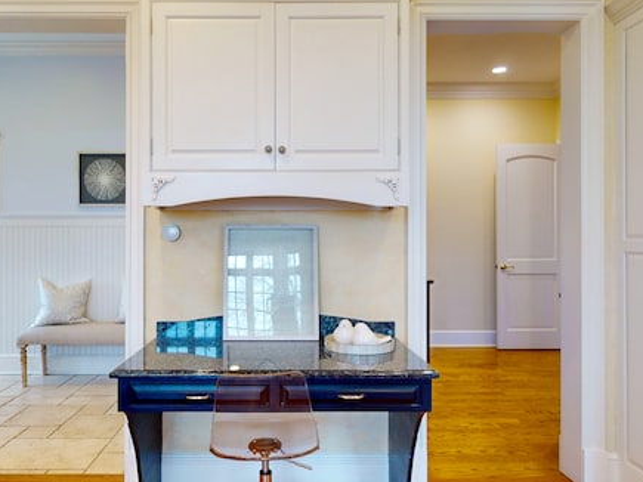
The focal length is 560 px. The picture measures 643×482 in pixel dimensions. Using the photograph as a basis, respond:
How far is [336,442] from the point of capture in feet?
8.88

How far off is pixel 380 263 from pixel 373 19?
43.7 inches

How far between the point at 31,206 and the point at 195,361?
347 cm

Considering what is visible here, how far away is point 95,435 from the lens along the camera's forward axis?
3.40m

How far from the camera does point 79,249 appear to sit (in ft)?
15.9

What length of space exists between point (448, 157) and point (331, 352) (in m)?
4.32

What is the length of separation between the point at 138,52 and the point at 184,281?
1117 mm

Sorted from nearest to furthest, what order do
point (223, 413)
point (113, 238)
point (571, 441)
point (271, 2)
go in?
1. point (223, 413)
2. point (271, 2)
3. point (571, 441)
4. point (113, 238)

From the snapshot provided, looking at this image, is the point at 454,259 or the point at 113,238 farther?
the point at 454,259

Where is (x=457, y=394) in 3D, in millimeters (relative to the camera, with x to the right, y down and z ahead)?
(1043, 1182, 4393)

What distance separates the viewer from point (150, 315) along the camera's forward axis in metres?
2.64

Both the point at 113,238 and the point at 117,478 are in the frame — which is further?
the point at 113,238

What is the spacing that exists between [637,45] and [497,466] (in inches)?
86.8

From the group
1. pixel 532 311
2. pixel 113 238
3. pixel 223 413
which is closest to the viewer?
pixel 223 413

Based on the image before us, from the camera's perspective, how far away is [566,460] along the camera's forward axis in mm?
2961

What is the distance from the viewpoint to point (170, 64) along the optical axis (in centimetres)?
236

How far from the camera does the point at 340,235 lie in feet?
8.93

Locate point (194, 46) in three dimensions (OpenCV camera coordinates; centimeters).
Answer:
(-55, -84, 237)

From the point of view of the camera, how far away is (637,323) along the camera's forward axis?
2676 mm

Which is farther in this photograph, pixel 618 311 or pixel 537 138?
pixel 537 138

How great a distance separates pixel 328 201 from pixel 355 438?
3.77 feet

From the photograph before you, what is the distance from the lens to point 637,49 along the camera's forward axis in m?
2.66

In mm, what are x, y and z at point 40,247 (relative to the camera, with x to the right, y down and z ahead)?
(-2523, 60, 4827)
